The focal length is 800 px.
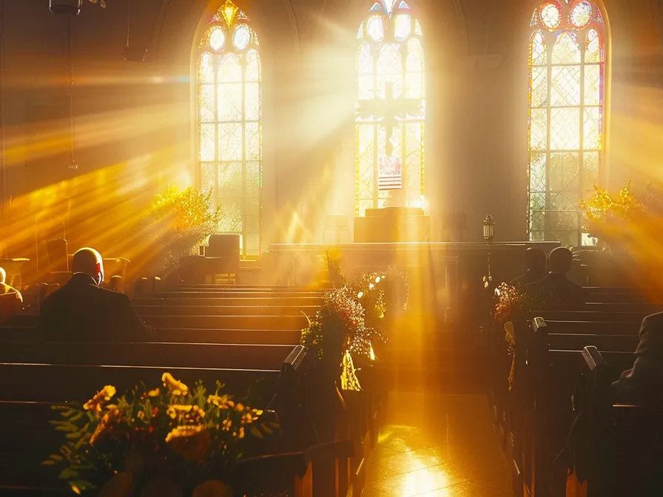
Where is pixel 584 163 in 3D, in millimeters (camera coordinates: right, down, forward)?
(3904, -1315, 12763)

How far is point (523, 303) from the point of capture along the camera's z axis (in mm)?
5377

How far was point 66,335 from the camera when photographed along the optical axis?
12.3ft

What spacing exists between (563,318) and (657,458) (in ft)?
9.02

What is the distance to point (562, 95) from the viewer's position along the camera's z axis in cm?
1280

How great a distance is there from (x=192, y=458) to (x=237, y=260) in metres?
9.48

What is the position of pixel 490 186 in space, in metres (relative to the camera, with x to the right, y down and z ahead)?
(2.41, -0.95, 12.49)

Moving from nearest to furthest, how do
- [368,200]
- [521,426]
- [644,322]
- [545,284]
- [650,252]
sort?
[644,322]
[521,426]
[545,284]
[650,252]
[368,200]

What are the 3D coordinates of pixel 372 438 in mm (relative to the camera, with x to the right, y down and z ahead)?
(235, 1116, 4724)

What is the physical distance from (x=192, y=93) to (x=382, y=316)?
7.66 m

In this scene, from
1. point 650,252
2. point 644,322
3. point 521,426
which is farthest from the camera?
point 650,252

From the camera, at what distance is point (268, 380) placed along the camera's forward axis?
2.54m

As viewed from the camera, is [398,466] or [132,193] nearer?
[398,466]

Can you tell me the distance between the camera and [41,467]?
2166 millimetres

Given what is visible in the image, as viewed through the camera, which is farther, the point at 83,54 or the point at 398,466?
the point at 83,54

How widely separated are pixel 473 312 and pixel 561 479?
483 cm

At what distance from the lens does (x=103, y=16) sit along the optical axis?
12.7 meters

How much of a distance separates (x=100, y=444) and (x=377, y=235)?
8984 mm

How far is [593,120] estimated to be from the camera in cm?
1276

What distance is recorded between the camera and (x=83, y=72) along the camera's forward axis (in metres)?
12.5

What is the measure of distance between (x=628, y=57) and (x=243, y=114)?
6.01 meters

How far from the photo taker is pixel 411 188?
13.0m

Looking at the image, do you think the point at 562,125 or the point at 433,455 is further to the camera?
the point at 562,125
